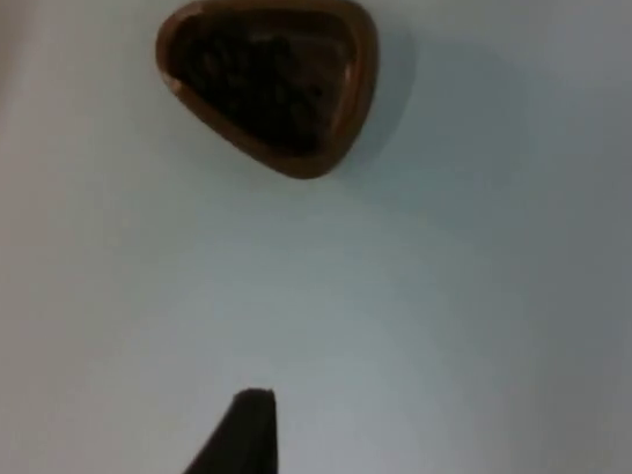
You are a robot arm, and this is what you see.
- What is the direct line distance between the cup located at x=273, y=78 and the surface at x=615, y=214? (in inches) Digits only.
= 6.2
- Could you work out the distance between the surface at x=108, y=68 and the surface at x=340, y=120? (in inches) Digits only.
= 4.4
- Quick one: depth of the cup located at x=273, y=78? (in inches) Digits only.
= 12.2
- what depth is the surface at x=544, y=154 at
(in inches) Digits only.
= 12.1
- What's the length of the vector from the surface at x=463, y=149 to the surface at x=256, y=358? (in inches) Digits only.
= 5.2
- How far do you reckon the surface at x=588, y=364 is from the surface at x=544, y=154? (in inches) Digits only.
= 3.7
